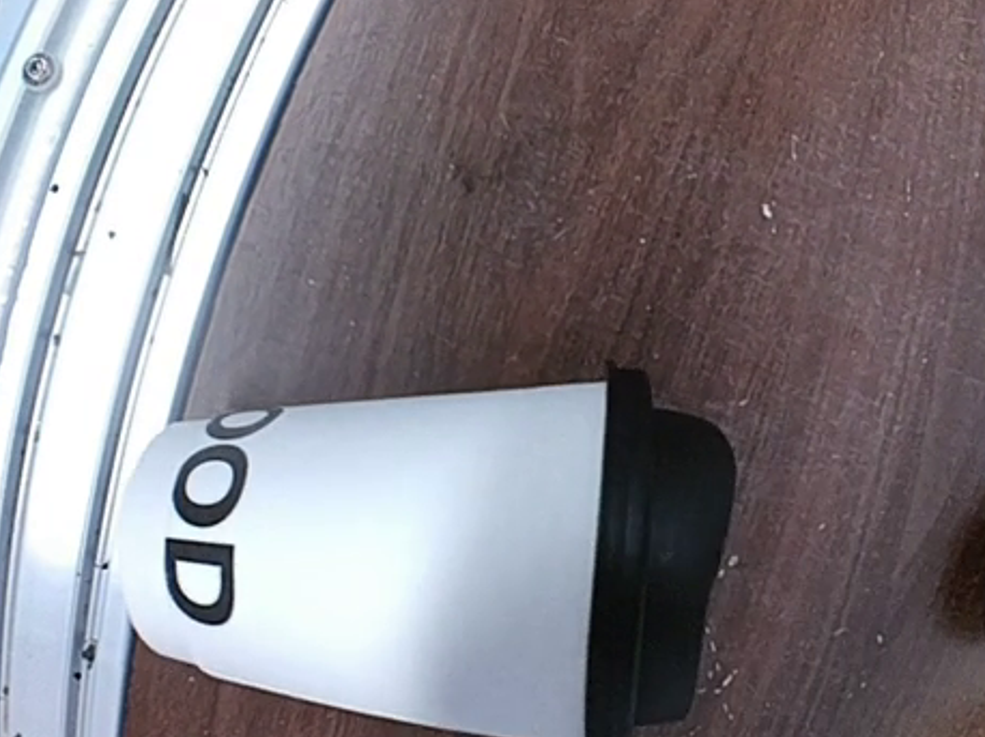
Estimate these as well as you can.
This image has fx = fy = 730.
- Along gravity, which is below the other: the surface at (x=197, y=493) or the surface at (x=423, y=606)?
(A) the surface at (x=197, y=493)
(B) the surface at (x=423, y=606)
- (A) the surface at (x=197, y=493)
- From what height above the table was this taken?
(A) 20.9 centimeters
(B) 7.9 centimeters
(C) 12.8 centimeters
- (A) 20.9 centimeters
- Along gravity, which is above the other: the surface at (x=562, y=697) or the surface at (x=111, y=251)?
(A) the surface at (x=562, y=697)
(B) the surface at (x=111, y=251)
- (A) the surface at (x=562, y=697)
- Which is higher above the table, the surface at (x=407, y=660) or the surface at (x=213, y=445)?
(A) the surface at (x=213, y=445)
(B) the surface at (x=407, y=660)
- (B) the surface at (x=407, y=660)
